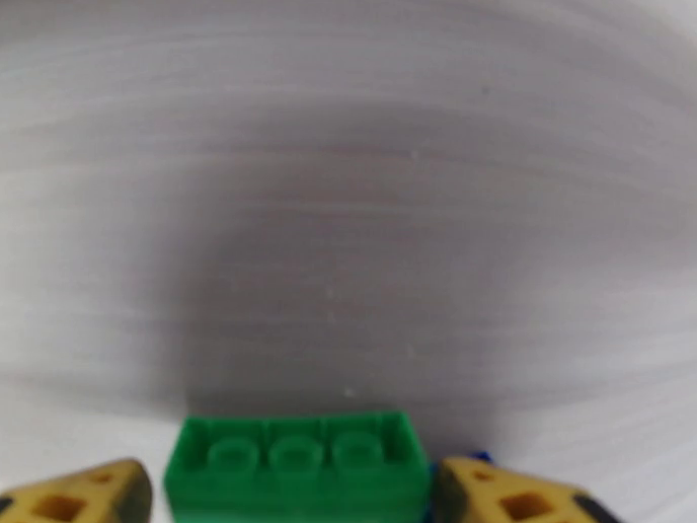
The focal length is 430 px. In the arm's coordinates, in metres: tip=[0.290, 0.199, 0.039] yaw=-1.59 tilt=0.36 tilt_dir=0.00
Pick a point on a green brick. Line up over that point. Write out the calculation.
Green brick: at (331, 477)
Spot straight below the gripper: (305, 485)
Gap right in the image ~ 0.006 m
Gap up in the image ~ 0.004 m
Image right, in the arm's axes = (cos(yaw), sin(yaw)) = (cos(-1.59), sin(-1.59)) = (-0.019, -1.000)
Image up, in the arm's axes = (-sin(yaw), cos(yaw)) = (1.000, -0.019)
Move = gap right * image right + gap up * image up = 0.006 * (-0.019, -1.000) + 0.004 * (1.000, -0.019) = (0.004, -0.006) m
New position = tip + move = (0.290, 0.199) + (0.004, -0.006) = (0.294, 0.193) m
Distance to move = sqrt(0.004**2 + (-0.006)**2) = 0.007 m
Already lined up (within 0.02 m)? 0.007 < 0.02, so yes
